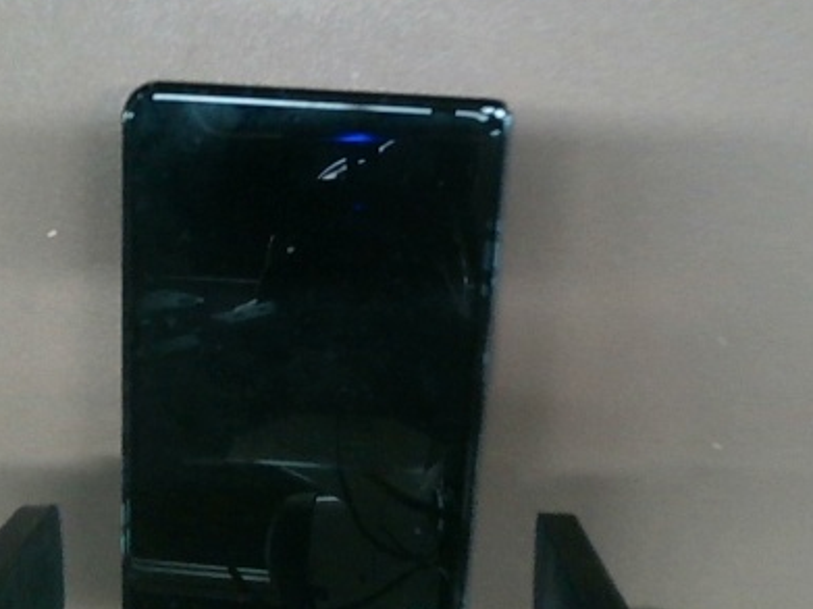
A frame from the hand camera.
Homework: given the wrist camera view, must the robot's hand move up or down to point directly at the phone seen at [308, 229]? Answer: Up.
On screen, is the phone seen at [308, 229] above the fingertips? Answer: Yes.
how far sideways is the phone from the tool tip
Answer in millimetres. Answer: Right: 2 mm.
